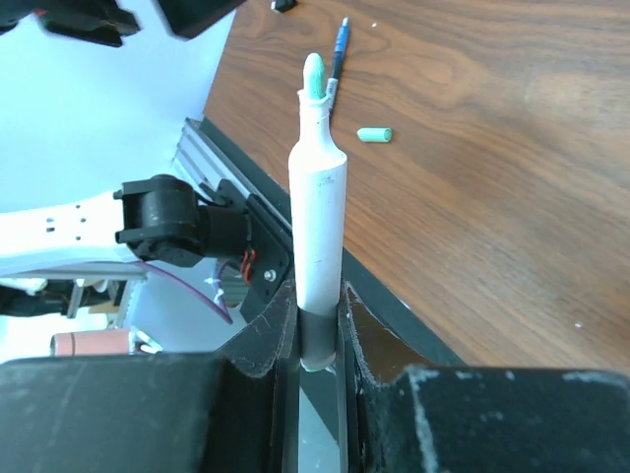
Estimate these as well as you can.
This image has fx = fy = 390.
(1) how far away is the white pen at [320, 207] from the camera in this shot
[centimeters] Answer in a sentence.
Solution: The camera sees the white pen at [320, 207] at a depth of 9cm.
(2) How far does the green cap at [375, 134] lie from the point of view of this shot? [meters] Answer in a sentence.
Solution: The distance from the camera to the green cap at [375, 134] is 0.35m.
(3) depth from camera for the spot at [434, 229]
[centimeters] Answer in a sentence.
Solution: The spot at [434, 229] sits 31cm from the camera.
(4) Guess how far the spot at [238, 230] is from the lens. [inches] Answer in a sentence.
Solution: Relative to the camera, the spot at [238, 230] sits at a depth of 18in.
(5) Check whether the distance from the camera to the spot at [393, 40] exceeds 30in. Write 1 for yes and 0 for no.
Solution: 0
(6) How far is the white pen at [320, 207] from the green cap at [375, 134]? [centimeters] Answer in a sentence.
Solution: The 3D distance between the white pen at [320, 207] and the green cap at [375, 134] comes to 28cm.
